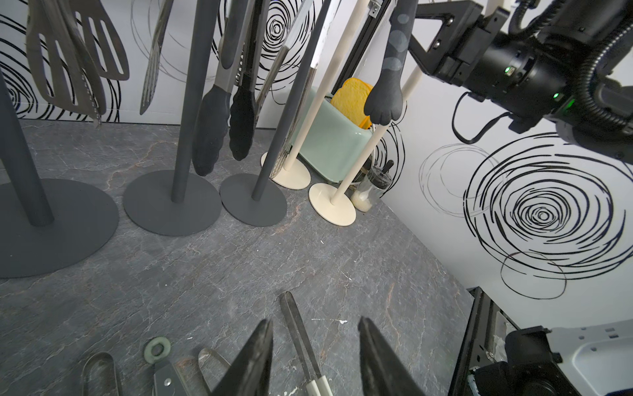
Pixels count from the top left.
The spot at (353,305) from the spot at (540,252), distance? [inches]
20.0 inches or so.
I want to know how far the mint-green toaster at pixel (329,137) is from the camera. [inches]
It's roughly 22.7 inches from the lens.
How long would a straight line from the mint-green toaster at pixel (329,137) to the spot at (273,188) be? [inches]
Roughly 7.7 inches.
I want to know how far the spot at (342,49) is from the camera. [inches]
Somewhere near 16.3 inches.
